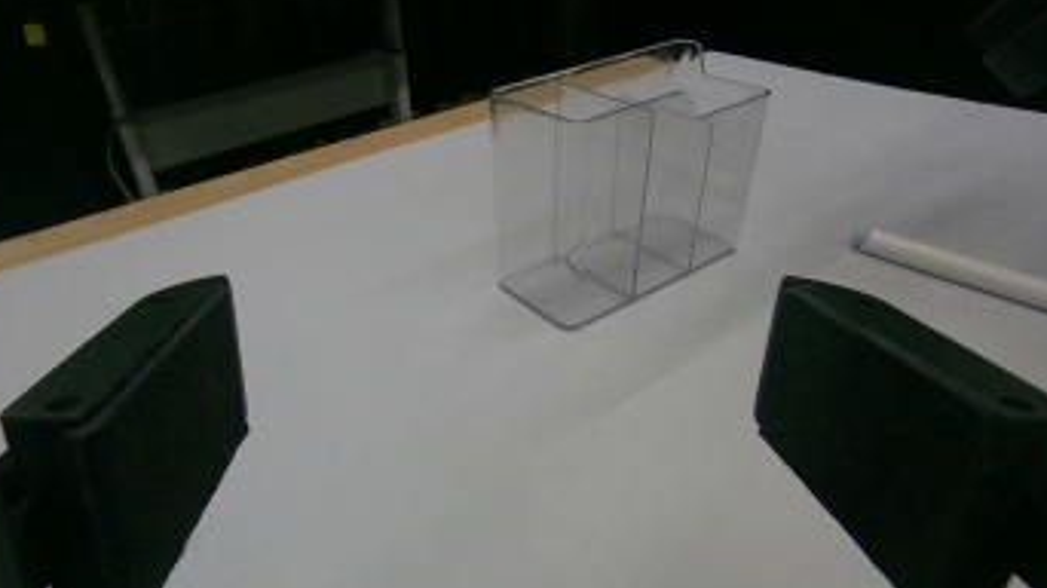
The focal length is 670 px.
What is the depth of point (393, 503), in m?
0.245
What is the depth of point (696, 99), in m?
0.346
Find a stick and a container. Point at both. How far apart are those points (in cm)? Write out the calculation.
Stick: pixel (981, 274), depth ≈ 32.1 cm
Container: pixel (626, 176), depth ≈ 28.6 cm
Gap across the image ≈ 18.7 cm
Depth gap = 32.1 - 28.6 = 3.5 cm
Straight-line distance = sqrt(gap across the image^2 + depth gap^2) = sqrt(18.7^2 + 3.5^2) = 19.0 cm
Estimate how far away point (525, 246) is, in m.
0.321
